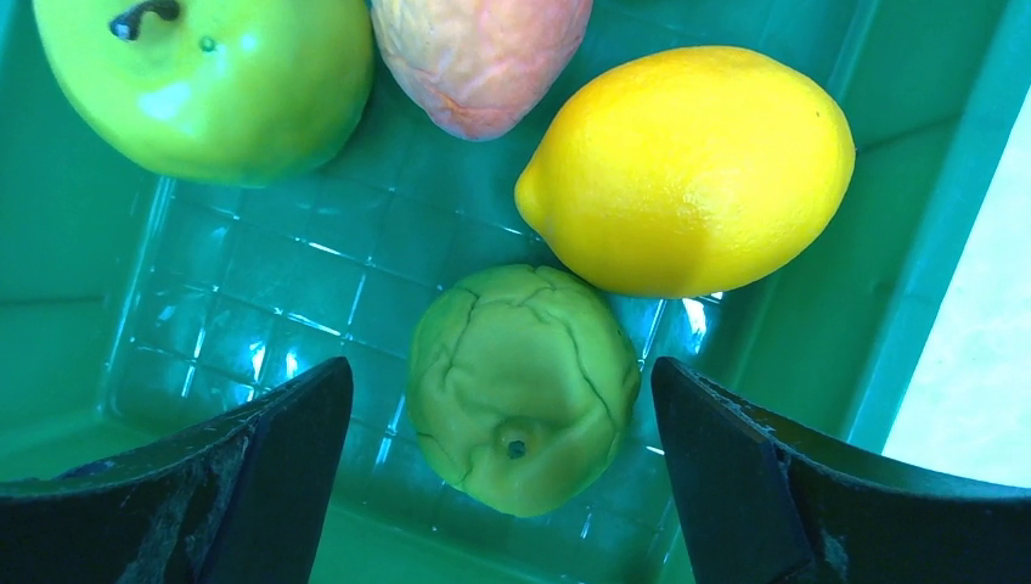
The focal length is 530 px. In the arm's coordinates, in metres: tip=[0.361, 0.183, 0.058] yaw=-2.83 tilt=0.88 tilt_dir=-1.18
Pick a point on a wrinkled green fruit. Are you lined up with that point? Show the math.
Wrinkled green fruit: at (522, 383)
Going straight down, the gripper lands at: (501, 368)
Gap right in the picture ≈ 0.007 m
Gap up in the picture ≈ 0.000 m
Picture right, in the arm's axes = (cos(yaw), sin(yaw)) = (cos(-2.83), sin(-2.83)) = (-0.952, -0.307)
Picture up, in the arm's axes = (-sin(yaw), cos(yaw)) = (0.307, -0.952)
Move = gap right * picture right + gap up * picture up = 0.007 * (-0.952, -0.307) + 0.000 * (0.307, -0.952) = (-0.007, -0.002) m
Target = tip + move = (0.361, 0.183) + (-0.007, -0.002) = (0.354, 0.181) m
Length of the move = sqrt((-0.007)^2 + (-0.002)^2) = 0.007 m
Lined up (within 0.02 m)? 0.007 < 0.02, so yes
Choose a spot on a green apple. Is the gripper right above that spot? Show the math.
Green apple: at (208, 79)
Going straight down, the gripper lands at: (501, 368)
Gap right in the picture ≈ -0.063 m
Gap up in the picture ≈ 0.068 m
Picture right, in the arm's axes = (cos(yaw), sin(yaw)) = (cos(-2.83), sin(-2.83)) = (-0.952, -0.307)
Picture up, in the arm's axes = (-sin(yaw), cos(yaw)) = (0.307, -0.952)
Move = gap right * picture right + gap up * picture up = -0.063 * (-0.952, -0.307) + 0.068 * (0.307, -0.952) = (0.081, -0.045) m
Target = tip + move = (0.361, 0.183) + (0.081, -0.045) = (0.442, 0.138) m
Length of the move = sqrt(0.081^2 + (-0.045)^2) = 0.093 m
Lined up (within 0.02 m)? 0.093 >= 0.02, so no
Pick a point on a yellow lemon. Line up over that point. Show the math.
Yellow lemon: at (687, 166)
Going straight down, the gripper lands at: (501, 368)
Gap right in the picture ≈ 0.046 m
Gap up in the picture ≈ 0.050 m
Picture right, in the arm's axes = (cos(yaw), sin(yaw)) = (cos(-2.83), sin(-2.83)) = (-0.952, -0.307)
Picture up, in the arm's axes = (-sin(yaw), cos(yaw)) = (0.307, -0.952)
Move = gap right * picture right + gap up * picture up = 0.046 * (-0.952, -0.307) + 0.050 * (0.307, -0.952) = (-0.028, -0.062) m
Target = tip + move = (0.361, 0.183) + (-0.028, -0.062) = (0.333, 0.121) m
Length of the move = sqrt((-0.028)^2 + (-0.062)^2) = 0.068 m
Lined up before moving (within 0.02 m)? 0.068 >= 0.02, so no
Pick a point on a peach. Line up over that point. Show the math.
Peach: at (482, 54)
Going straight down, the gripper lands at: (501, 368)
Gap right in the picture ≈ -0.004 m
Gap up in the picture ≈ 0.079 m
Picture right, in the arm's axes = (cos(yaw), sin(yaw)) = (cos(-2.83), sin(-2.83)) = (-0.952, -0.307)
Picture up, in the arm's axes = (-sin(yaw), cos(yaw)) = (0.307, -0.952)
Move = gap right * picture right + gap up * picture up = -0.004 * (-0.952, -0.307) + 0.079 * (0.307, -0.952) = (0.028, -0.074) m
Target = tip + move = (0.361, 0.183) + (0.028, -0.074) = (0.389, 0.109) m
Length of the move = sqrt(0.028^2 + (-0.074)^2) = 0.079 m
Lined up before moving (within 0.02 m)? 0.079 >= 0.02, so no
